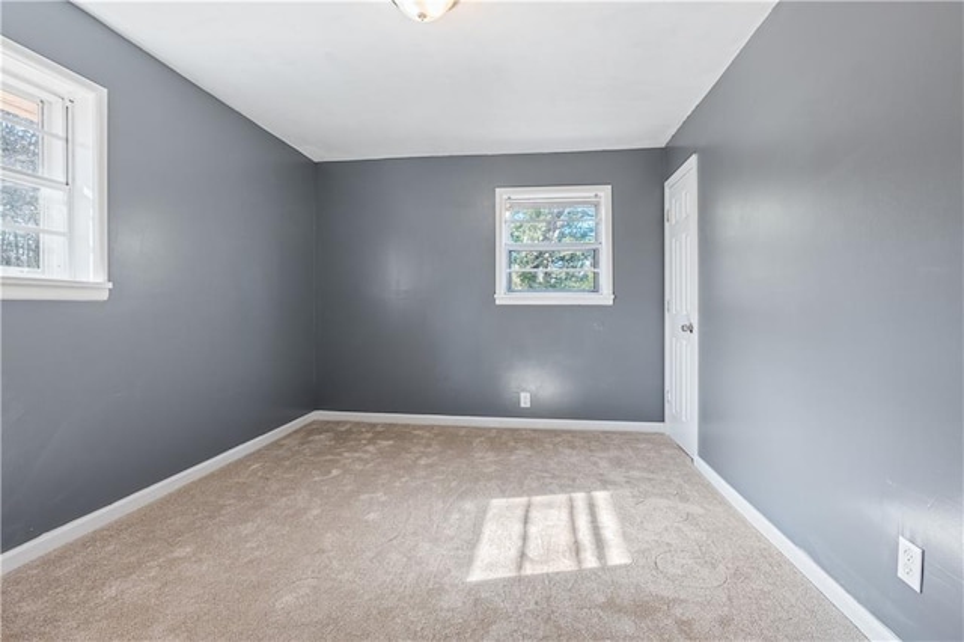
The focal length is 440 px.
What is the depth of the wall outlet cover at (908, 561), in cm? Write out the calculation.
Edges: (899, 536), (920, 593)
True span ≈ 17.1 cm
Apparent span = √((920 - 899)² + (593 - 536)²) = 61 px
Distance = focal length × true span / apparent span = 440 × 17.1 / 61 = 123.3 cm
